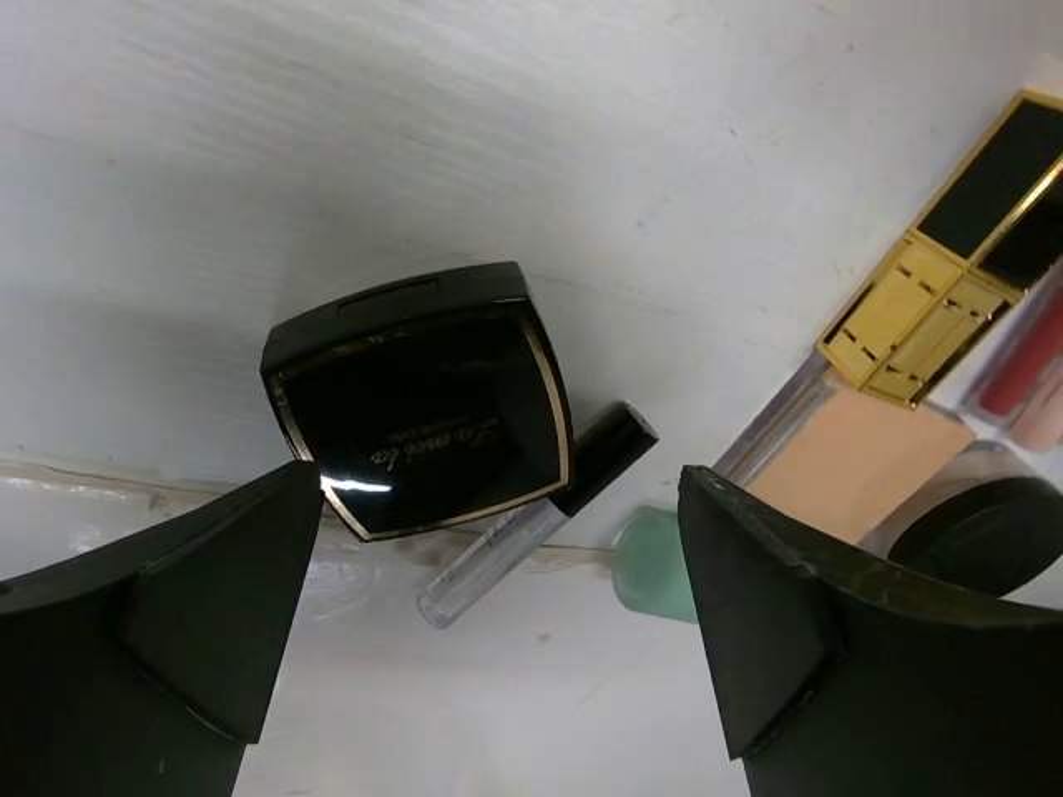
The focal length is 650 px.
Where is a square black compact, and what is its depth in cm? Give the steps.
Pixel: (424, 407)
Edge pixels: (292, 444), (555, 363)
Apparent size = √((555 - 292)² + (444 - 363)²) = 275 px
True size ≈ 6.4 cm
Depth = focal length · true size / apparent size = 650 · 6.4 / 275 = 15.1 cm
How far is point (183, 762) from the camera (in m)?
0.093
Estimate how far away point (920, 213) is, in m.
0.163
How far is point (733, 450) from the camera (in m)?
0.204
